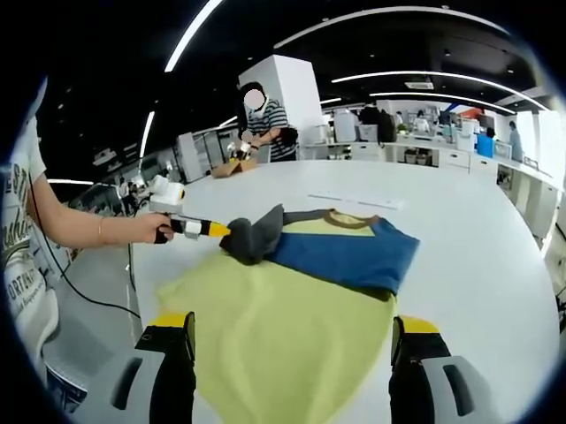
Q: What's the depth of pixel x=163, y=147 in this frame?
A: 406.6cm
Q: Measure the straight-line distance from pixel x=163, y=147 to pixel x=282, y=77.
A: 389.5cm
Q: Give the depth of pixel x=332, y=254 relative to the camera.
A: 30.8cm
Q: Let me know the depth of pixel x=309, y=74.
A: 276.2cm
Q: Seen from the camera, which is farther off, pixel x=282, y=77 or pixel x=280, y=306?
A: Pixel x=282, y=77
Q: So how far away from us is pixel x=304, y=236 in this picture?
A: 37.3cm
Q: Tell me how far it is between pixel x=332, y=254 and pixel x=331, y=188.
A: 37.5cm
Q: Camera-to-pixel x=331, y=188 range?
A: 62.7cm
